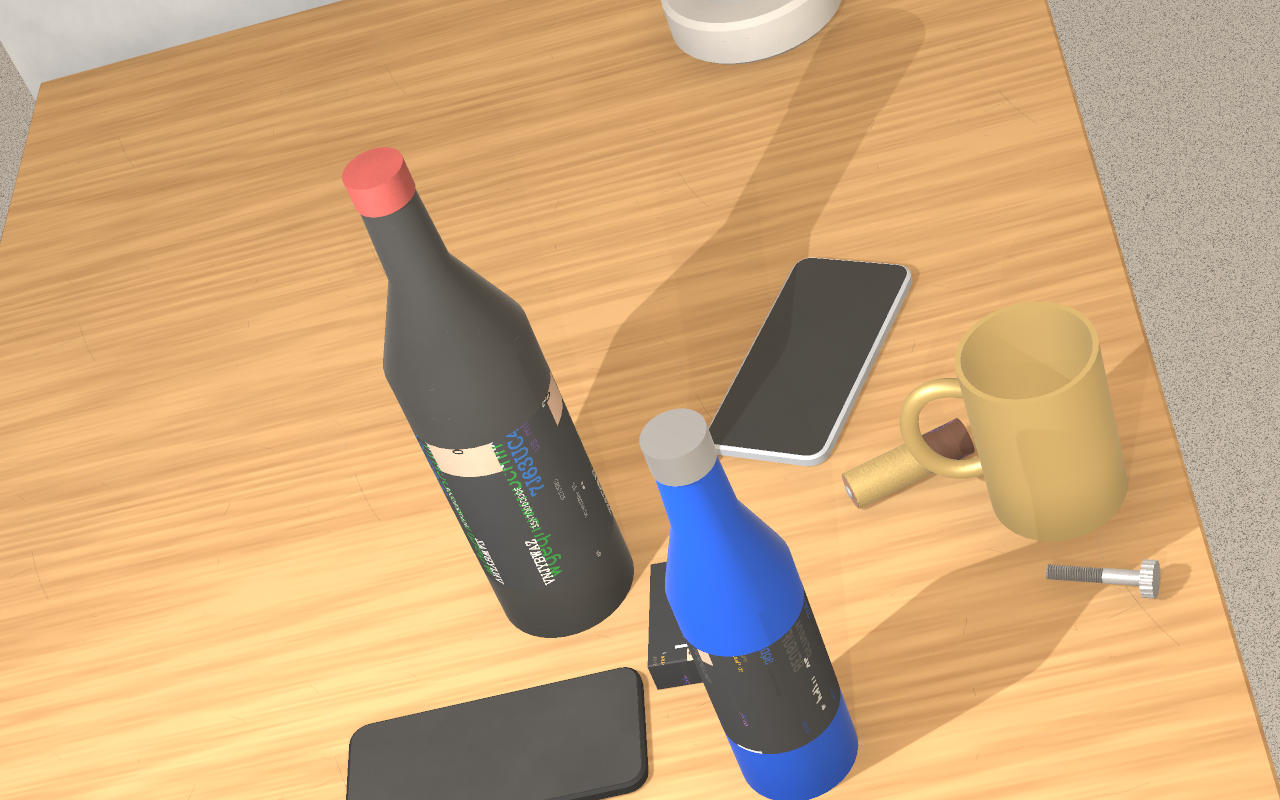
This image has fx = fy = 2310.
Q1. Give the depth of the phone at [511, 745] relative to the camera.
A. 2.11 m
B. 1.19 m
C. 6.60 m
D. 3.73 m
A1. B

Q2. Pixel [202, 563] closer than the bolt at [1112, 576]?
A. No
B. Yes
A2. A

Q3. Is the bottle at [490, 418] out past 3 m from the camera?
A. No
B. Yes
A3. A

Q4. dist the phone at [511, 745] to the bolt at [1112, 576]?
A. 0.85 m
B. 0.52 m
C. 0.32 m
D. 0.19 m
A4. C

